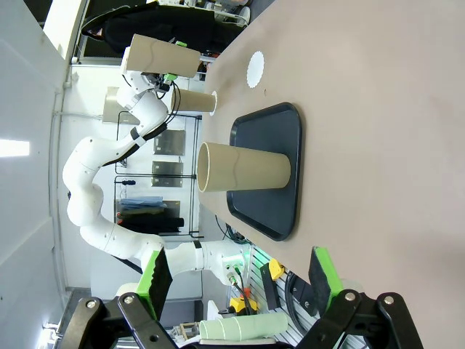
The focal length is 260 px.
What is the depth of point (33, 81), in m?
2.415
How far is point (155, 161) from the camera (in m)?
4.055
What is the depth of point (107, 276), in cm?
385.8
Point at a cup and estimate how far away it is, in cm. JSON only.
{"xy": [227, 167], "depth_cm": 42.1}
